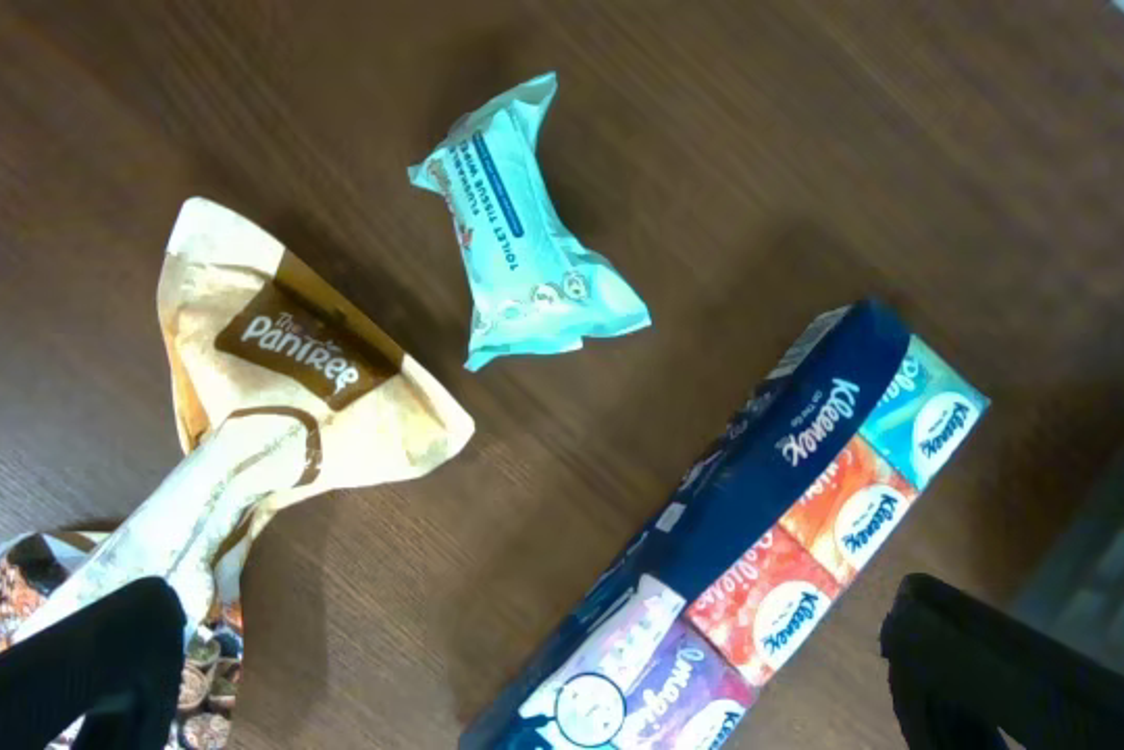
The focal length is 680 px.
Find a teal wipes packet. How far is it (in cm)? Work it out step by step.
Position in the image: (552, 298)
Edge pixels: (468, 115), (561, 351)
Apparent span = √((561 − 468)² + (351 − 115)²) = 254 px
Real span ≈ 11.0 cm
Depth = focal length × real span / apparent span = 680 × 11.0 / 254 = 29.4 cm
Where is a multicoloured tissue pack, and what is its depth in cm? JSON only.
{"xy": [706, 605], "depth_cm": 26.7}
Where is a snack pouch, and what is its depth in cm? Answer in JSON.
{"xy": [317, 415], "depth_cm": 27.1}
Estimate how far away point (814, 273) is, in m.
0.35
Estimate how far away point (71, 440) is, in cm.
29.5
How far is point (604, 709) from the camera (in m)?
0.26
